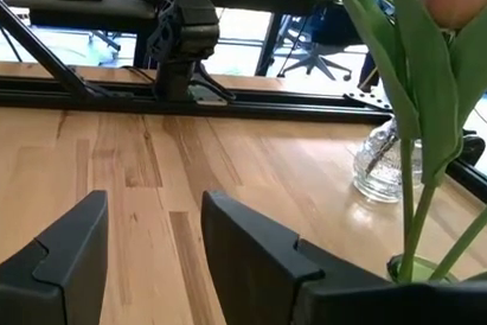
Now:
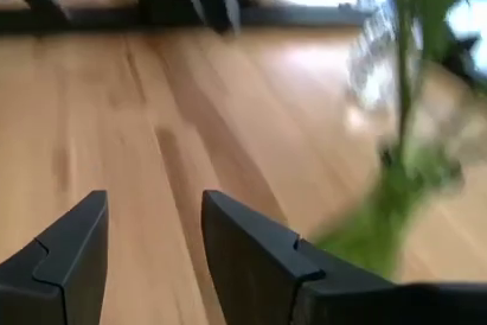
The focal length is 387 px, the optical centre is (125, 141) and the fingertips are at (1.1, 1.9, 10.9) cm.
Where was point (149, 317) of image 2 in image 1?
out of view
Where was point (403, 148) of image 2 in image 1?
[409, 258]
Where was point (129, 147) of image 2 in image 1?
[143, 226]
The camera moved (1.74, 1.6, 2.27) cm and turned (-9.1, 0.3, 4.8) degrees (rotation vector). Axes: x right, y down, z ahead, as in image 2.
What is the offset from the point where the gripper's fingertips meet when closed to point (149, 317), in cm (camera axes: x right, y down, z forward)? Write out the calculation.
Same point in image 1: out of view, so can't triangulate
Depth by eye ≈ 25.1 cm
Right of the camera = (x - centre x) × depth / focal length = (149 - 125) × 25.1 / 387 = 1.6 cm
Down from the camera = (y - centre y) × depth / focal length = (317 - 141) × 25.1 / 387 = 11.4 cm
From the fingertips = (right, down, depth) - fingertips = (1.6, 11.4, 25.1) - (1.1, 1.9, 10.9) = (0.5, 9.5, 14.2) cm
Between the fingers? no
